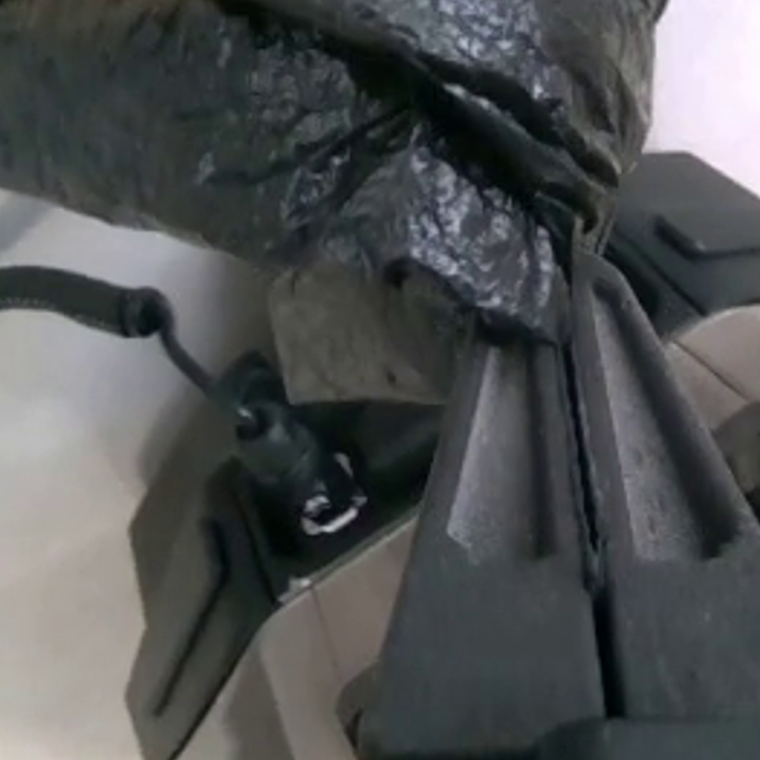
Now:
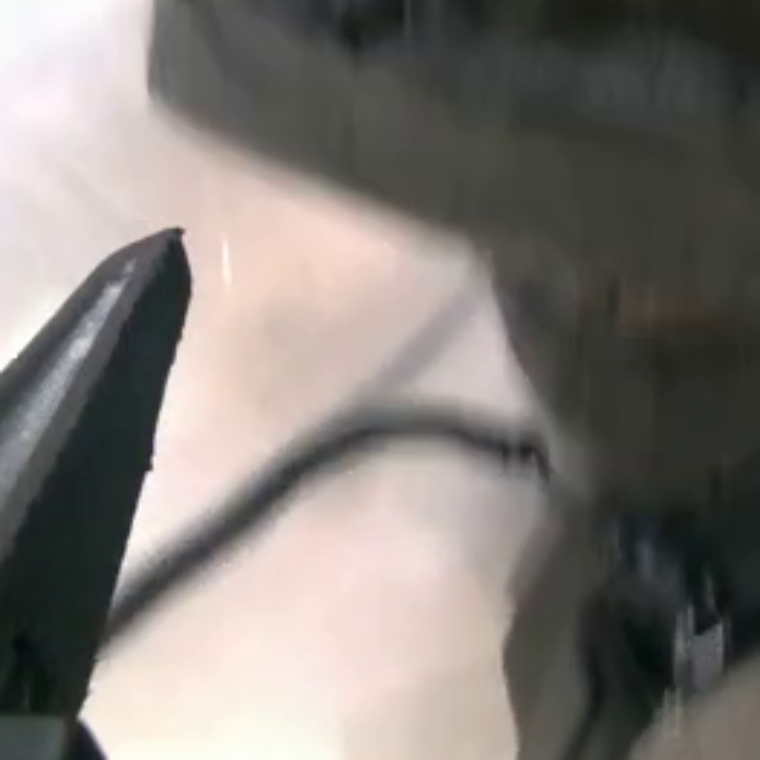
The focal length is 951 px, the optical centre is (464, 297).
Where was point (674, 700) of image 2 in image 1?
[301, 574]
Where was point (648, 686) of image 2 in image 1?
[275, 562]
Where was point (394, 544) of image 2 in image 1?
out of view
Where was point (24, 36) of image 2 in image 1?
out of view
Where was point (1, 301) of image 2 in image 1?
out of view
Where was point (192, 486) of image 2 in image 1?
out of view
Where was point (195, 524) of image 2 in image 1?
out of view
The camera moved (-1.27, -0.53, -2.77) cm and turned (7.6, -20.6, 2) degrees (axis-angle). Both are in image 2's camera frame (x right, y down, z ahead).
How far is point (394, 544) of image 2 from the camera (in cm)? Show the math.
Match in image 1: out of view, so can't triangulate
Depth by eye ≈ 63.3 cm
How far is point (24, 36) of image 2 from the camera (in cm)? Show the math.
Match in image 1: out of view, so can't triangulate
Depth by eye ≈ 44.5 cm
